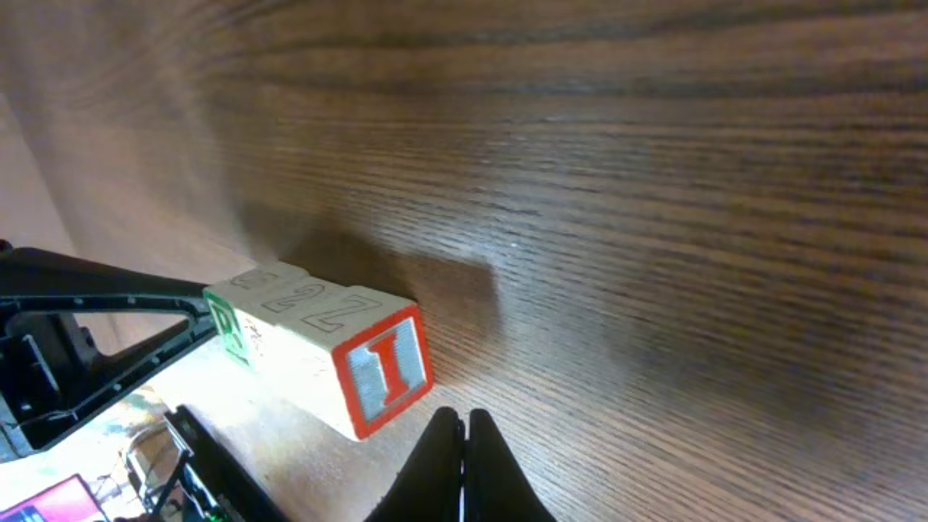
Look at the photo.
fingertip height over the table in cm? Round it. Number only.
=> 3
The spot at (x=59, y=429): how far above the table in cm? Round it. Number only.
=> 9
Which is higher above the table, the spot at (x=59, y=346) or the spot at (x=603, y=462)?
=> spot at (x=59, y=346)
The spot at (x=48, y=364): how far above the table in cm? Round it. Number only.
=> 8
